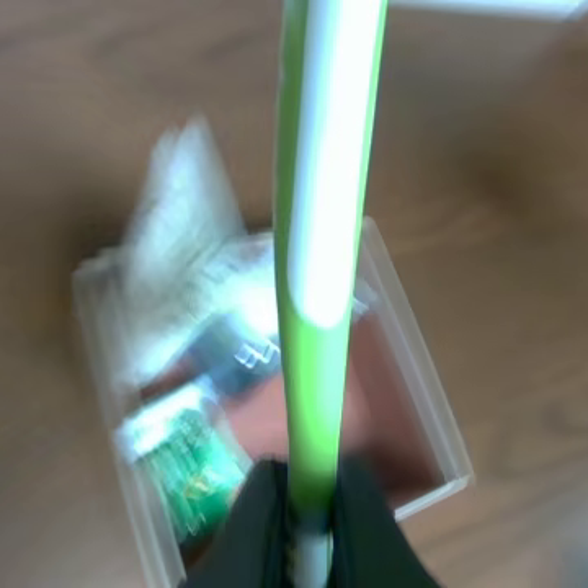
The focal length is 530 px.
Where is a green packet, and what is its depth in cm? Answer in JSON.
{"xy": [177, 440], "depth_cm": 33.8}
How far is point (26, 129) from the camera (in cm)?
41.5
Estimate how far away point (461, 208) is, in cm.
57.2
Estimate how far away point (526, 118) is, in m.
0.692
